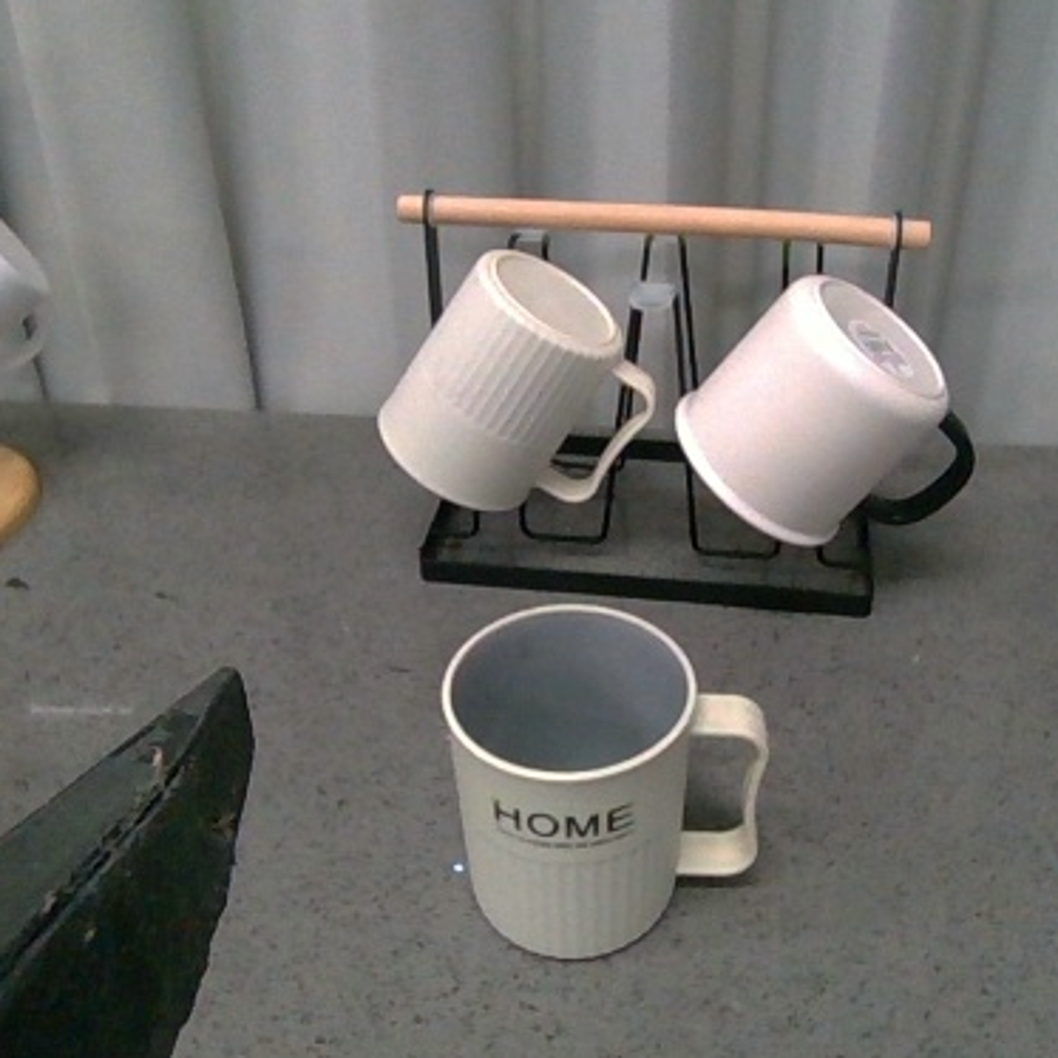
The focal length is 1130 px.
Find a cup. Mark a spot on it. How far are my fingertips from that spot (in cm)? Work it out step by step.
Where the fingertips would meet: at (688, 698), depth ≈ 10.0 cm
Cup: at (577, 707), depth ≈ 42.8 cm
Forward = object depth - fingertip depth = 42.8 - 10.0 = 32.8 cm
Right of the fingertips ≈ -1.7 cm
Down from the fingertips ≈ 7.7 cm
Total distance = sqrt(forward^2 + right^2 + down^2) = sqrt(32.8^2 + (-1.7)^2 + 7.7^2) = 33.7 cm
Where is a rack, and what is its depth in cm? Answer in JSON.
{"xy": [659, 537], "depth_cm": 59.9}
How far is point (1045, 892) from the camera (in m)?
0.412
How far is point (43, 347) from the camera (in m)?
0.714
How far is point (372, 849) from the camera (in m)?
0.429
